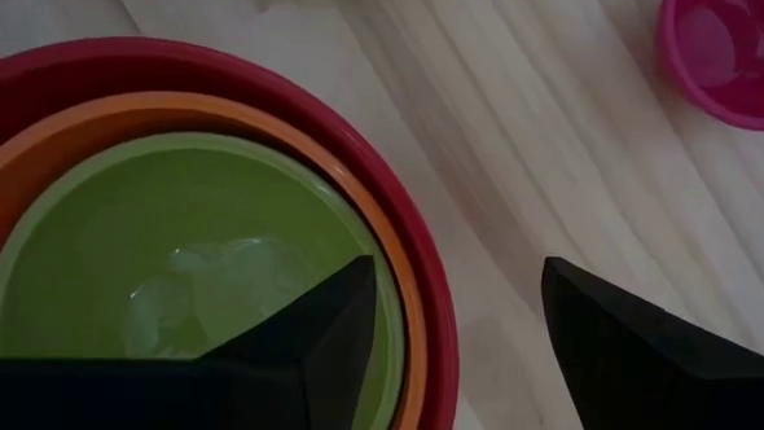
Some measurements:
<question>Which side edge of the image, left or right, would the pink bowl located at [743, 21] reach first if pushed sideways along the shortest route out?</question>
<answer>right</answer>
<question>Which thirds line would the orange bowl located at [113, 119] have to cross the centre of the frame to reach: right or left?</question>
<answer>right</answer>
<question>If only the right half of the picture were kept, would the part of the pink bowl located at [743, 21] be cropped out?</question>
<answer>no</answer>
